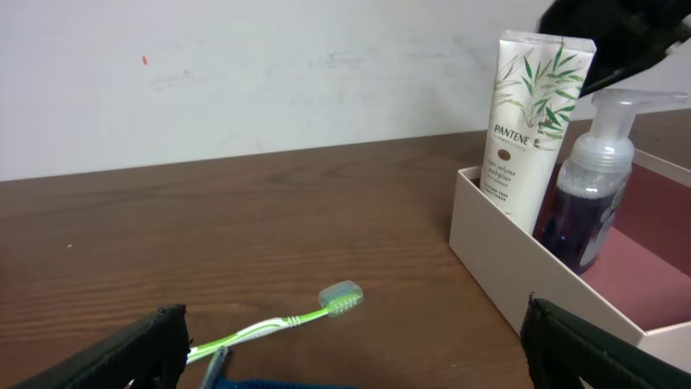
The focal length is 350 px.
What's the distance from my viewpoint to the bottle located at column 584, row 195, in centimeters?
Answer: 28.7 cm, roughly.
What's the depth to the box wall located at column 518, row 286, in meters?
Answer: Somewhere near 0.270 m.
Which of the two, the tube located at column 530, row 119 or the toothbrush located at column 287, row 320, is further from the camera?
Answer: That's the toothbrush.
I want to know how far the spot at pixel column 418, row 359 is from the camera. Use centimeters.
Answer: About 27.1 cm from the camera.
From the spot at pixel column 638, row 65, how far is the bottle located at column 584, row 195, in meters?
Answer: ~0.101 m
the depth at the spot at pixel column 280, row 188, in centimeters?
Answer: 50.8 cm.
